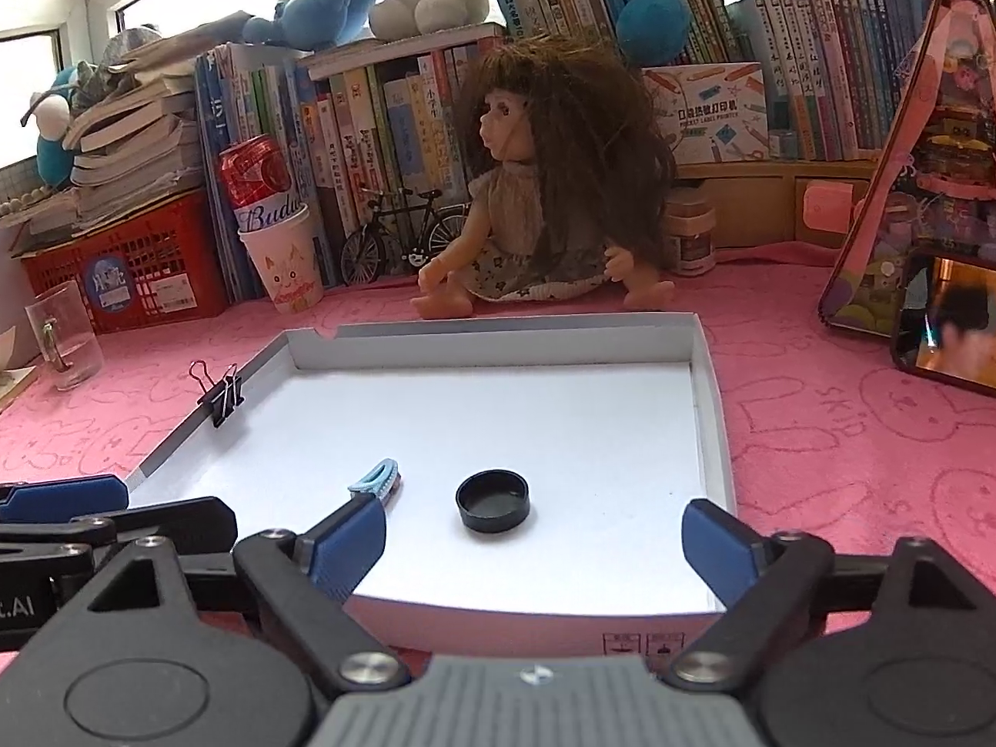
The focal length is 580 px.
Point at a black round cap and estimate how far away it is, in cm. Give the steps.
Pixel: (492, 501)
Endpoints: (456, 501), (529, 501)
Size in pixels = 529 - 456 = 73 px
Actual size ≈ 3.4 cm
Depth = focal length · actual size / size in pixels = 580 · 3.4 / 73 = 27.0 cm
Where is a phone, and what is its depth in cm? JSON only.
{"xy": [975, 324], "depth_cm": 28.1}
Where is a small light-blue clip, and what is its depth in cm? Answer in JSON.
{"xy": [389, 470], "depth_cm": 28.0}
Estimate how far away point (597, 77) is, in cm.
38.9
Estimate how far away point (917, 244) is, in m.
0.316
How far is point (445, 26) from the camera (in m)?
0.504
